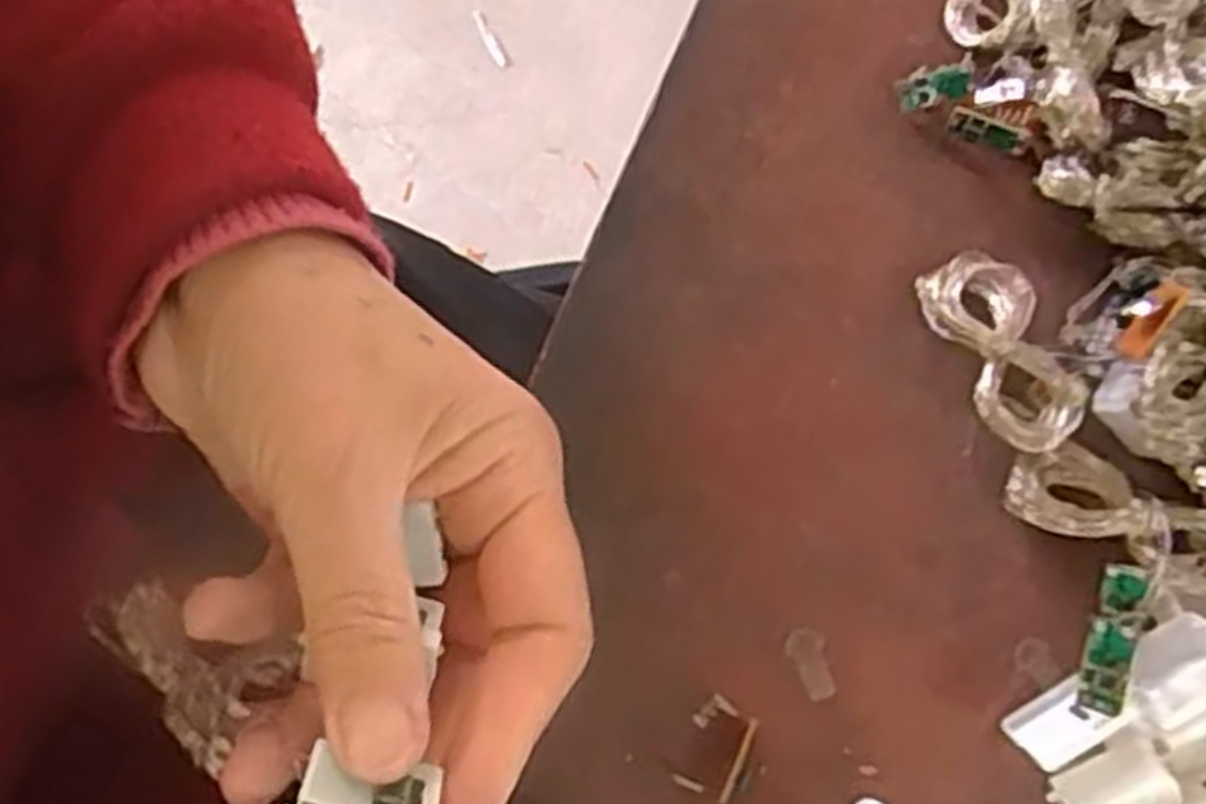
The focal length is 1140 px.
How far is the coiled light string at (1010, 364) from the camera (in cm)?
31.5
